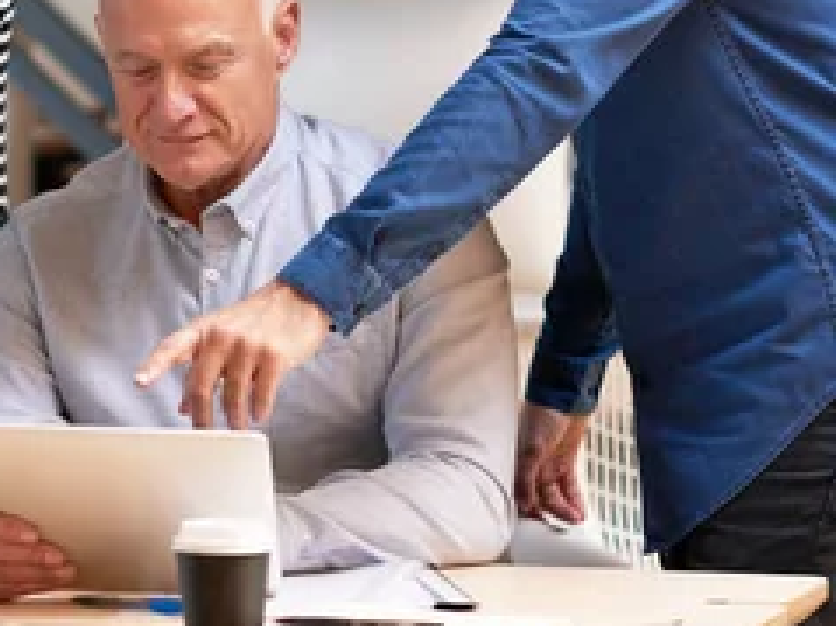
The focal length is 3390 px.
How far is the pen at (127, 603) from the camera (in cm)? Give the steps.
Edge pixels: (72, 603), (182, 606)
Actual size across the view ~ 8.9 cm
Size in the image = sqrt((182 - 72)**2 + (606 - 603)**2) = 110 px
Distance from the camera = focal length * actual size / size in the image = 3390 * 8.9 / 110 = 274.3 cm
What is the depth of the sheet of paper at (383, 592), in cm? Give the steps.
Edge pixels: (271, 600), (473, 602)
Actual size across the view ~ 16.3 cm
Size in the image = sqrt((473 - 271)**2 + (602 - 600)**2) = 202 px
Distance from the camera = focal length * actual size / size in the image = 3390 * 16.3 / 202 = 273.5 cm
